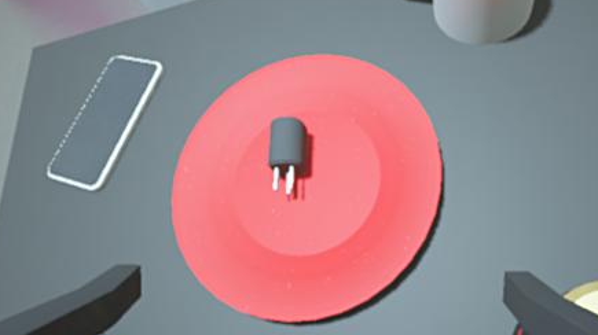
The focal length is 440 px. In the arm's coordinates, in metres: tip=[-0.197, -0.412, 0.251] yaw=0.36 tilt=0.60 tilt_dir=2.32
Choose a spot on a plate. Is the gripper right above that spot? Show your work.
Plate: at (331, 205)
Spot straight below the gripper: (400, 319)
Gap right in the picture ≈ -0.051 m
Gap up in the picture ≈ 0.086 m
Picture right, in the arm's axes = (cos(yaw), sin(yaw)) = (cos(0.36), sin(0.36)) = (0.936, 0.352)
Picture up, in the arm's axes = (-sin(yaw), cos(yaw)) = (-0.352, 0.936)
Move = gap right * picture right + gap up * picture up = -0.051 * (0.936, 0.352) + 0.086 * (-0.352, 0.936) = (-0.078, 0.063) m
New position = tip + move = (-0.197, -0.412) + (-0.078, 0.063) = (-0.275, -0.349) m
Distance to move = sqrt((-0.078)^2 + 0.063^2) = 0.100 m
Lined up (within 0.02 m)? 0.100 >= 0.02, so no
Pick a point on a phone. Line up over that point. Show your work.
Phone: at (106, 122)
Spot straight below the gripper: (400, 319)
Gap right in the picture ≈ -0.285 m
Gap up in the picture ≈ 0.180 m
Picture right, in the arm's axes = (cos(yaw), sin(yaw)) = (cos(0.36), sin(0.36)) = (0.936, 0.352)
Picture up, in the arm's axes = (-sin(yaw), cos(yaw)) = (-0.352, 0.936)
Move = gap right * picture right + gap up * picture up = -0.285 * (0.936, 0.352) + 0.180 * (-0.352, 0.936) = (-0.330, 0.068) m
New position = tip + move = (-0.197, -0.412) + (-0.330, 0.068) = (-0.527, -0.344) m
Distance to move = sqrt((-0.330)^2 + 0.068^2) = 0.337 m
Already lined up (within 0.02 m)? 0.337 >= 0.02, so no
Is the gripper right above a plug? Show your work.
Plug: at (288, 150)
Spot straight below the gripper: (400, 319)
Gap right in the picture ≈ -0.079 m
Gap up in the picture ≈ 0.120 m
Picture right, in the arm's axes = (cos(yaw), sin(yaw)) = (cos(0.36), sin(0.36)) = (0.936, 0.352)
Picture up, in the arm's axes = (-sin(yaw), cos(yaw)) = (-0.352, 0.936)
Move = gap right * picture right + gap up * picture up = -0.079 * (0.936, 0.352) + 0.120 * (-0.352, 0.936) = (-0.116, 0.085) m
New position = tip + move = (-0.197, -0.412) + (-0.116, 0.085) = (-0.313, -0.327) m
Distance to move = sqrt((-0.116)^2 + 0.085^2) = 0.144 m
Lined up (within 0.02 m)? 0.144 >= 0.02, so no
